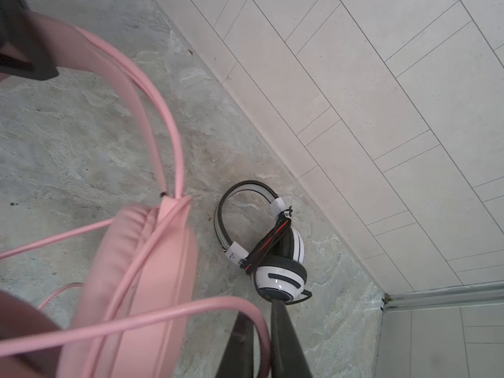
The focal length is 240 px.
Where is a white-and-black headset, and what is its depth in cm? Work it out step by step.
Location: (273, 264)
Edges: (227, 257), (298, 232)
Size in the image = sqrt((298 - 227)^2 + (257 - 232)^2) = 75 px
Real size: about 14.2 cm
Depth = focal length * real size / size in the image = 240 * 14.2 / 75 = 45.4 cm
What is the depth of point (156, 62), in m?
0.56
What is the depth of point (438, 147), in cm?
51.0
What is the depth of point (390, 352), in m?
0.66
